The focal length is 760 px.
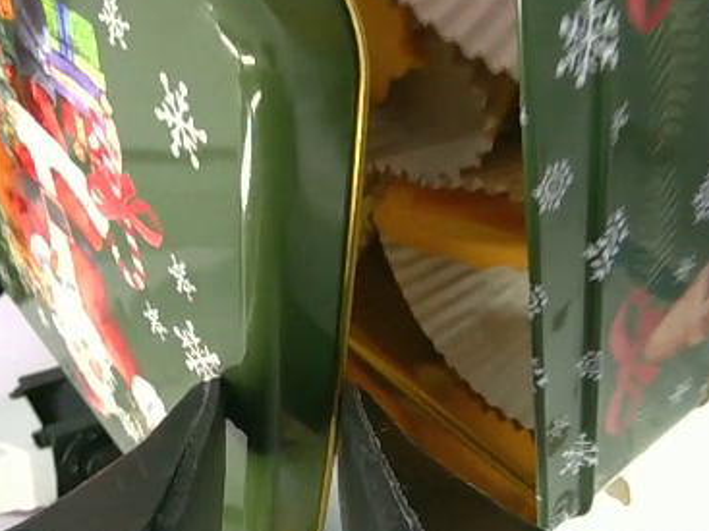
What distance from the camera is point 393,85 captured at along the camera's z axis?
0.169 metres

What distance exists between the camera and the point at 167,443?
105 mm

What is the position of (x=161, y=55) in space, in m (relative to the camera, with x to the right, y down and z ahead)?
(-0.030, -0.033, 0.119)

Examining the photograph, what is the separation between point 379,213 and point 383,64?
0.046 metres

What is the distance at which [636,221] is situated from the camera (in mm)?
121

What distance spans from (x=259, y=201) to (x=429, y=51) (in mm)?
69

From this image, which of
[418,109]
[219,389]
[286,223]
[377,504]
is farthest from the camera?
[418,109]

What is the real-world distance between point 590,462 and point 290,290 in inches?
2.59

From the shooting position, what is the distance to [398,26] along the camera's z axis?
0.164m

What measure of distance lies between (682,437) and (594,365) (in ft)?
0.260

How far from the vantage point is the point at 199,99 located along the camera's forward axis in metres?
0.114

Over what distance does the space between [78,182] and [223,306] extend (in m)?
0.061

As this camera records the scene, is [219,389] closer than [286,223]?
No

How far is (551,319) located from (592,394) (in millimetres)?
25

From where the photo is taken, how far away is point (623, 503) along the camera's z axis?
0.754ft

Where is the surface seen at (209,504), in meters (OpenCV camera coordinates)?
(-0.021, 0.035, 0.107)

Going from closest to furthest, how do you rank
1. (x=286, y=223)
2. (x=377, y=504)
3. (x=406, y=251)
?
(x=377, y=504) → (x=286, y=223) → (x=406, y=251)

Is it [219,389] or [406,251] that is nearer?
[219,389]

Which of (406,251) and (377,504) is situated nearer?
(377,504)

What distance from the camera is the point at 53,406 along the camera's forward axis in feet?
1.533

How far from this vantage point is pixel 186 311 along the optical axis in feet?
0.481

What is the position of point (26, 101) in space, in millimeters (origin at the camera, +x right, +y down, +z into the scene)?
(-80, -40, 180)

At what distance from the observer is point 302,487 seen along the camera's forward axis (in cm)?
14.6
